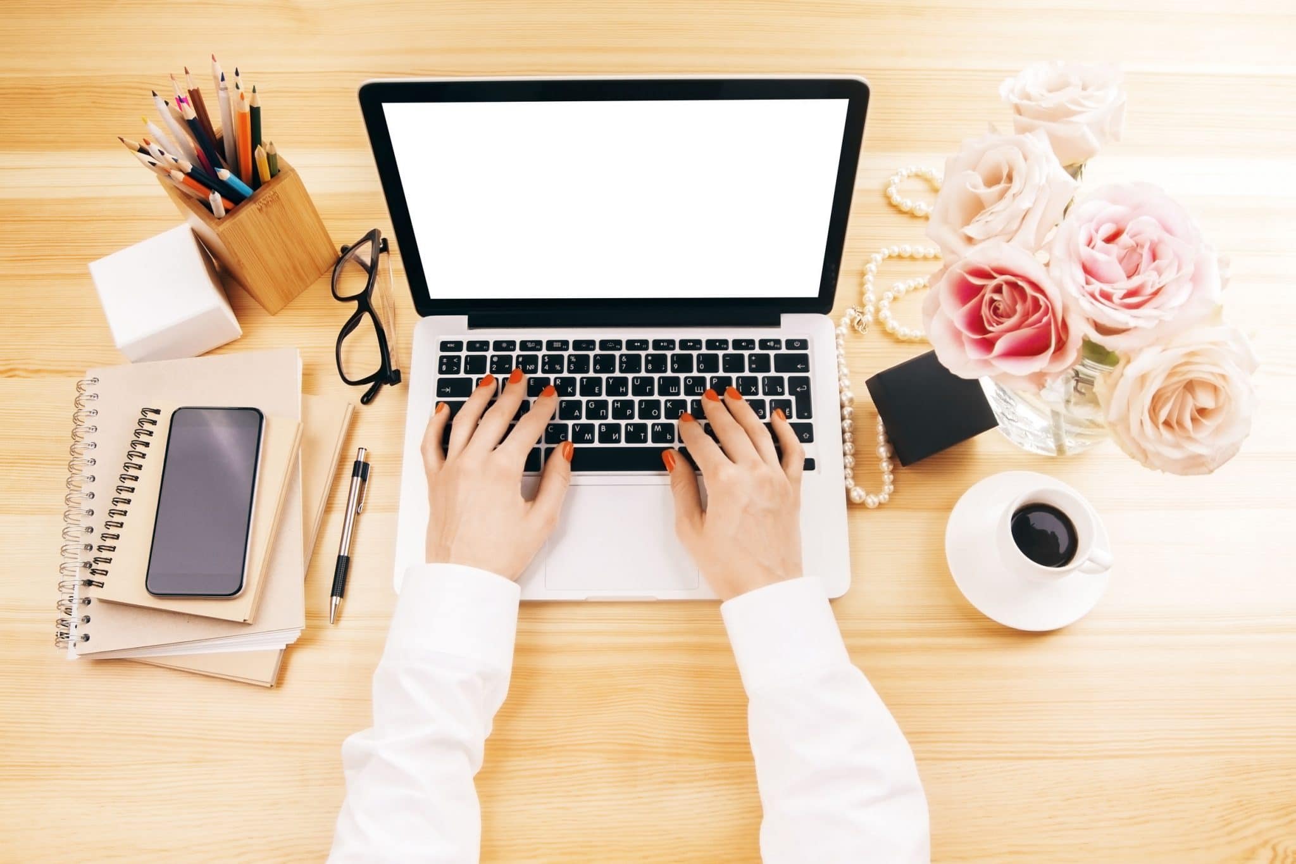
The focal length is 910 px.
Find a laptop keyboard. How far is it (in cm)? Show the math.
Location: (631, 387)
Opposite edges: (435, 387), (807, 390)
Size in the image = √((807 - 435)² + (390 - 387)²) = 372 px
Real size ≈ 27.4 cm
Distance from the camera = focal length × real size / size in the image = 910 × 27.4 / 372 = 67.0 cm
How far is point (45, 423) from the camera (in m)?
0.682
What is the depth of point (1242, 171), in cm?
74.0
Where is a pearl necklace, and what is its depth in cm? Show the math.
Location: (891, 326)
Opposite edges: (852, 503), (911, 166)
Size in the image = √((911 - 852)² + (503 - 166)²) = 342 px
Real size ≈ 26.3 cm
Distance from the camera = focal length × real size / size in the image = 910 × 26.3 / 342 = 70.0 cm
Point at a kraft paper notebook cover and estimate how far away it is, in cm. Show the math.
Location: (105, 527)
Opposite edges: (147, 654), (193, 359)
Size in the image = √((193 - 147)² + (654 - 359)²) = 299 px
Real size ≈ 20.9 cm
Distance from the camera = focal length × real size / size in the image = 910 × 20.9 / 299 = 63.6 cm
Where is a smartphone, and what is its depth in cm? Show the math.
Location: (205, 503)
Opposite edges: (188, 596), (223, 408)
Size in the image = √((223 - 188)² + (596 - 408)²) = 191 px
Real size ≈ 13.2 cm
Distance from the camera = focal length × real size / size in the image = 910 × 13.2 / 191 = 62.9 cm
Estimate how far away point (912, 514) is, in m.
0.653
